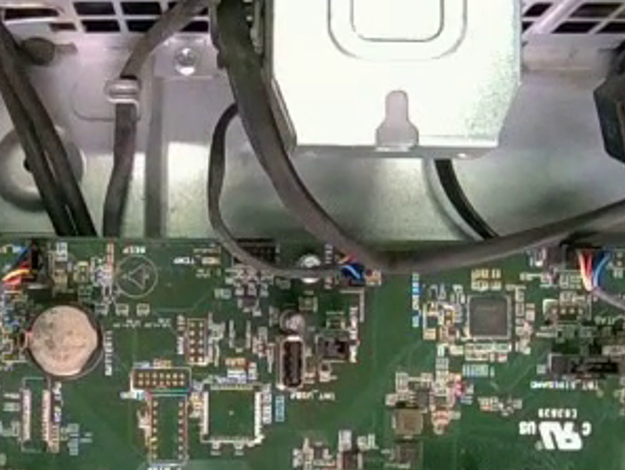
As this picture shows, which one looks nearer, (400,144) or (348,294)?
(400,144)

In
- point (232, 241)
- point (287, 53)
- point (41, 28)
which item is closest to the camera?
point (287, 53)

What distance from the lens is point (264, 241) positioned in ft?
0.794

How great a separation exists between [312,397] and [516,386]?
0.193 ft

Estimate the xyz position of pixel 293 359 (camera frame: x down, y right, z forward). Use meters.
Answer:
(0.034, -0.005, 0.228)

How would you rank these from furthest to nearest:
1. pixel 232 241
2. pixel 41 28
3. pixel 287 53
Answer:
pixel 41 28 → pixel 232 241 → pixel 287 53

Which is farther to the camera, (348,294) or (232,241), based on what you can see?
(348,294)

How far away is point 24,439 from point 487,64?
0.524 ft

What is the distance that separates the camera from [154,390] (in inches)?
9.29

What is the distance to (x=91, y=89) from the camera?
26.3 cm

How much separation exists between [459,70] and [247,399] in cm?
11.5

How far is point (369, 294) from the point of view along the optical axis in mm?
246

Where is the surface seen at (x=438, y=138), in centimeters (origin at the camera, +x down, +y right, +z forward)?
(-1.8, 2.4, 16.8)

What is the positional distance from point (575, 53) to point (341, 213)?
8.8 cm

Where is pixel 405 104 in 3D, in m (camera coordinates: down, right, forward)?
(-0.025, 0.017, 0.169)

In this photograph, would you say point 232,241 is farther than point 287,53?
Yes

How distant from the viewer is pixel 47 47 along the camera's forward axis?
256 mm

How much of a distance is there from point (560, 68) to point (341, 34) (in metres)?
0.129

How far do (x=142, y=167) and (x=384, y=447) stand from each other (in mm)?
112

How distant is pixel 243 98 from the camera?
0.569 ft

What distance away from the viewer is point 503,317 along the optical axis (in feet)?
0.820

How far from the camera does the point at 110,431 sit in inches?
9.18

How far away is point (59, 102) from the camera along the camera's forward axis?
261 millimetres
